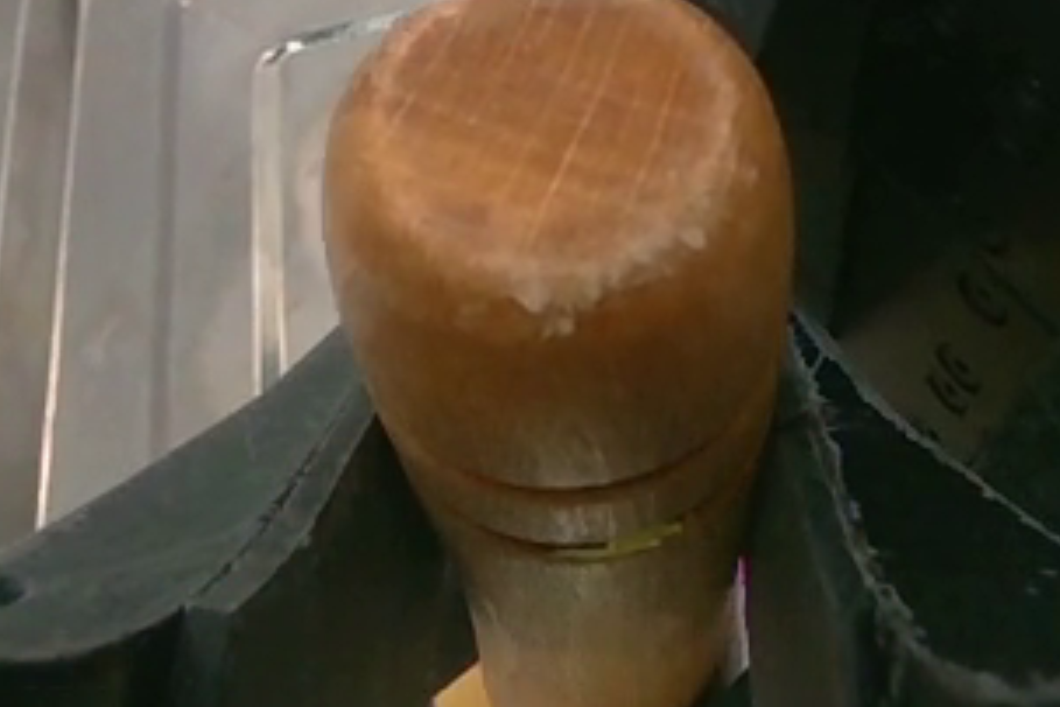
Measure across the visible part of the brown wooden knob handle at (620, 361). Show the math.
Actual size ≈ 2.6 cm
Edge pixels: (398, 447), (790, 297)
Size in pixels = √((790 − 398)² + (447 − 297)²) = 420 px
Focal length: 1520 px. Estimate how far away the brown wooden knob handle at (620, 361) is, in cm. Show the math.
Distance = focal length × actual size ÷ size in pixels = 1520 × 2.6 ÷ 420 = 9.4 cm
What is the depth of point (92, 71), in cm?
35.7
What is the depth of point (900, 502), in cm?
9.1
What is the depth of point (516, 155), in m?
0.09
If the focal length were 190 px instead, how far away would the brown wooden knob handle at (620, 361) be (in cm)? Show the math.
Distance = focal length × actual size ÷ size in pixels = 190 × 2.6 ÷ 420 = 1.2 cm
